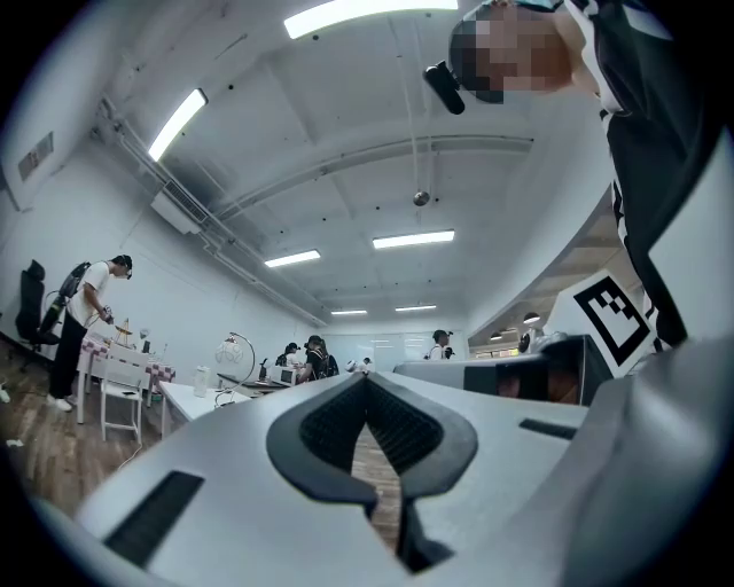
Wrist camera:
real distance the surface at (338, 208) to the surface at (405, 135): 1.6 m
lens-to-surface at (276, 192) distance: 2.3 m
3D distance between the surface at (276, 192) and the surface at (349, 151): 1.3 m
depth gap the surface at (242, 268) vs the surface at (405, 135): 1.4 m
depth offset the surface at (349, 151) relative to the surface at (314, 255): -0.9 m
